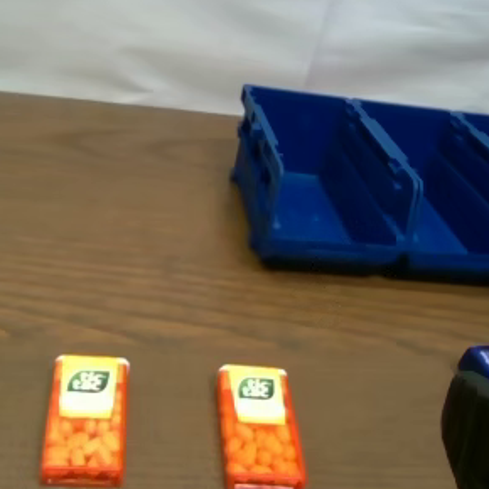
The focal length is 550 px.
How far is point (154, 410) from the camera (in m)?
0.284
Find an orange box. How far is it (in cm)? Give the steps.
Pixel: (260, 437)
Opposite edges: (221, 433), (296, 425)
Size in pixels = sqrt((296 - 221)**2 + (433 - 425)**2) = 75 px
Actual size ~ 3.9 cm
Depth = focal length * actual size / size in pixels = 550 * 3.9 / 75 = 28.6 cm
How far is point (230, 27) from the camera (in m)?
0.562
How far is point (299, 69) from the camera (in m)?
0.592
